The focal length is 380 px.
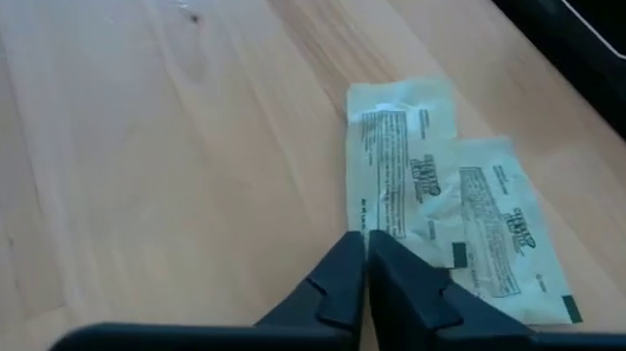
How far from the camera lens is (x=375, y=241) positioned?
0.311ft

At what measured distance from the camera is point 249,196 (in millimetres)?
100

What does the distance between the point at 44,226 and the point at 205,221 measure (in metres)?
0.039

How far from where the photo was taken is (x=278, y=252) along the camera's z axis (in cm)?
9.4

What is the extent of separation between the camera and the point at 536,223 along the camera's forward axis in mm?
101

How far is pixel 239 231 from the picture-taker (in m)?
0.096

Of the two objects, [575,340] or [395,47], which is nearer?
[575,340]

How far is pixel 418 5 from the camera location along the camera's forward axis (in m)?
0.133

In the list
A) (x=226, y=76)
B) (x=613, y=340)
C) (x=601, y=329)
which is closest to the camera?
(x=613, y=340)

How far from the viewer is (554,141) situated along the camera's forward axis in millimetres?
114

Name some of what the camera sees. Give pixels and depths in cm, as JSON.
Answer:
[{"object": "sachets", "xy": [453, 208], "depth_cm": 9.8}]

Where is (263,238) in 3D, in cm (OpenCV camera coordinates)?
(-1.2, 1.6, 9.6)

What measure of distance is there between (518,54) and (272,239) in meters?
0.102

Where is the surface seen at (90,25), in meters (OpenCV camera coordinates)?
(-0.070, -0.047, 0.120)

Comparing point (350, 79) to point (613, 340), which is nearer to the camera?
point (613, 340)

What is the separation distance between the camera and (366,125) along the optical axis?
0.108 metres

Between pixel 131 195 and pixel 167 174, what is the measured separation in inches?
0.40

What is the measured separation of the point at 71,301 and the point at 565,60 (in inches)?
6.36
